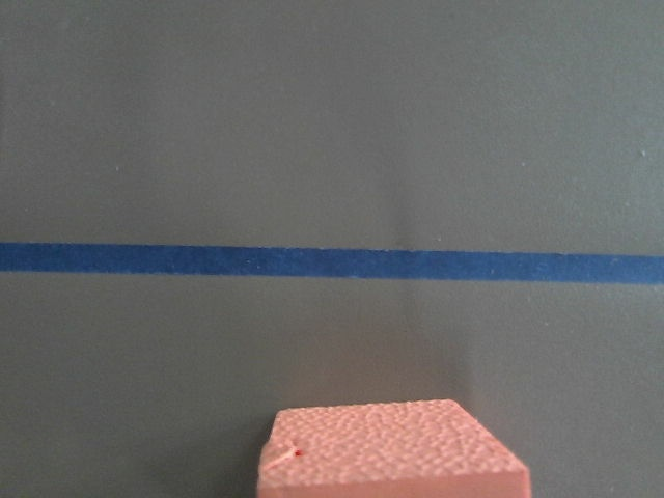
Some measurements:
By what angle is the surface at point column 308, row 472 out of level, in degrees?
About 89°.

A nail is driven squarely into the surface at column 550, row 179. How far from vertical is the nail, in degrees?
About 0°.

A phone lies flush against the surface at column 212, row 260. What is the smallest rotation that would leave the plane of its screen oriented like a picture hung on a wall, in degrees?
About 89°.

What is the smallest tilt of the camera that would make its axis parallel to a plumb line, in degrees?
About 3°.

